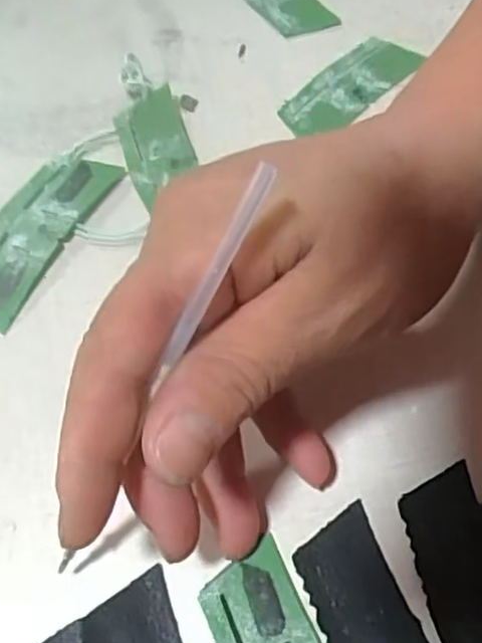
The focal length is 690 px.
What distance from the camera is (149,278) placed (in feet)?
0.52

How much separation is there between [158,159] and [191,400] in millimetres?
145

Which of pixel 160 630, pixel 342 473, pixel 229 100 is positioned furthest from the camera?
pixel 229 100

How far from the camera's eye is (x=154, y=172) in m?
0.27

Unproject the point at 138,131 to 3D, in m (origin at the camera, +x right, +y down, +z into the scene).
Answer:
(-0.040, -0.075, 0.282)

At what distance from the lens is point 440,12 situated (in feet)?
1.05

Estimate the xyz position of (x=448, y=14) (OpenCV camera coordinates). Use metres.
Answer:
(0.094, -0.139, 0.320)

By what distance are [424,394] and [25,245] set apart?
15.1 cm

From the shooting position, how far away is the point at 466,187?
0.17 m

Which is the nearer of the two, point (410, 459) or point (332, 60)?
point (410, 459)

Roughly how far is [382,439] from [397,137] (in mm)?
97

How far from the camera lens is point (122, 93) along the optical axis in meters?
0.29

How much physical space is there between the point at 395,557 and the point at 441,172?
11.2cm

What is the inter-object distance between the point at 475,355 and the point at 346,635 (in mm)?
104

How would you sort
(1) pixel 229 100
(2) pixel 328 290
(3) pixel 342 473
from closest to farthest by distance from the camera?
(2) pixel 328 290, (3) pixel 342 473, (1) pixel 229 100

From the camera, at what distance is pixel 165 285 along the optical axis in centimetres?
15.6

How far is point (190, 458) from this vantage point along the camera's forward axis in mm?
153

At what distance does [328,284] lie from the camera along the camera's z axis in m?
0.16

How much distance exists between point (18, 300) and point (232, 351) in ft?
0.39

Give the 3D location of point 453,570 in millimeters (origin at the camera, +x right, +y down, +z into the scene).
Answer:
(64, 75, 200)

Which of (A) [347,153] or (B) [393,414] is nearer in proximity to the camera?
(A) [347,153]

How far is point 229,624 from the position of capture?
0.629 ft

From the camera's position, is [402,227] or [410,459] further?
[410,459]
